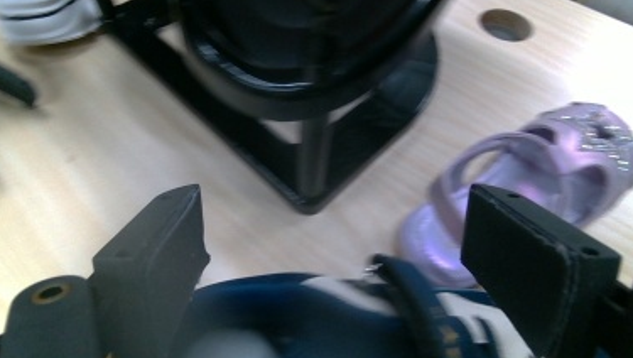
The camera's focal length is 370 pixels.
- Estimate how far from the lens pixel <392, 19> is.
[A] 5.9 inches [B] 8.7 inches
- A
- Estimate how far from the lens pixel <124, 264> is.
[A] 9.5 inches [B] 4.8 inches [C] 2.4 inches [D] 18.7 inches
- C
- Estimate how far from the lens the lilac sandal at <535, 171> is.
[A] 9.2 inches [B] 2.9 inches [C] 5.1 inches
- A
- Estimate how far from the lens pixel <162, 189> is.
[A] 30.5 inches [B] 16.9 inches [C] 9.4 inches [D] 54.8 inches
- C
